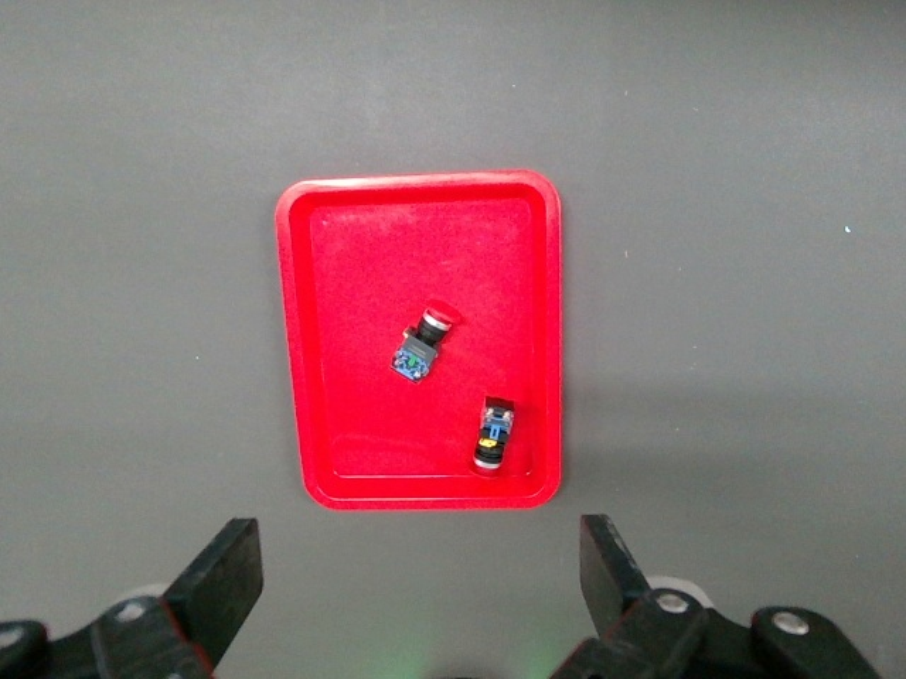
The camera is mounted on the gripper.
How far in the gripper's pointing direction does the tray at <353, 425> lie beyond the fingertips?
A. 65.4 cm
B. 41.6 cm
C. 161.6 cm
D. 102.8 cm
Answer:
B
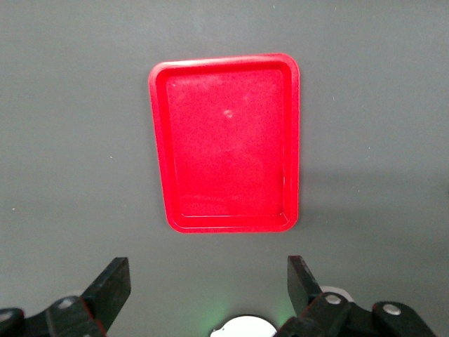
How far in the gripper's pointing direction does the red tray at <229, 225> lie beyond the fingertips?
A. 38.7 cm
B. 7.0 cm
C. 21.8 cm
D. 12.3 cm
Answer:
A
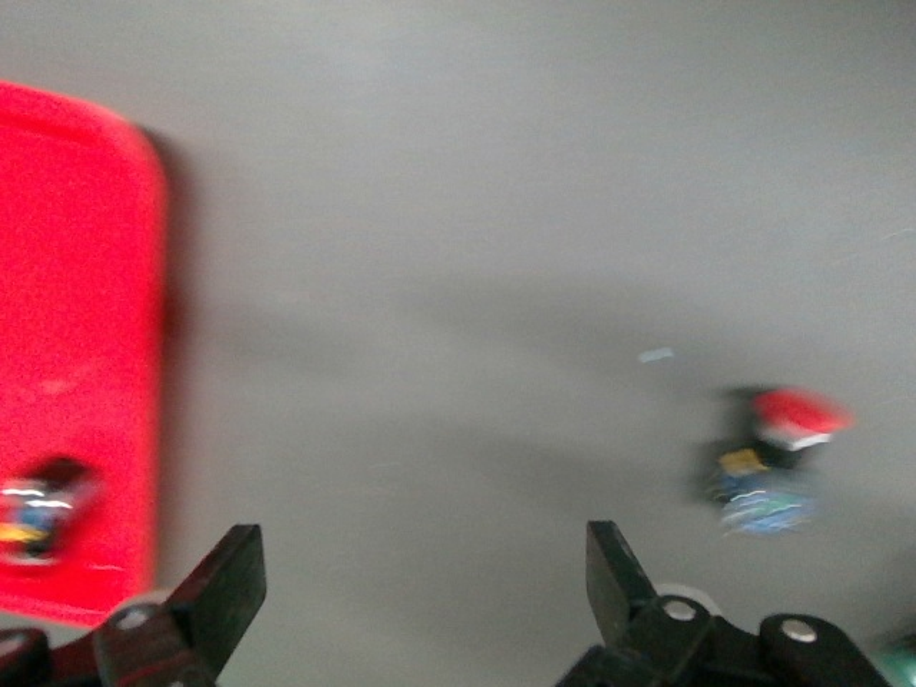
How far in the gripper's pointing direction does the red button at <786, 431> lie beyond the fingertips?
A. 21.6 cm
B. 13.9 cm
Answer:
B
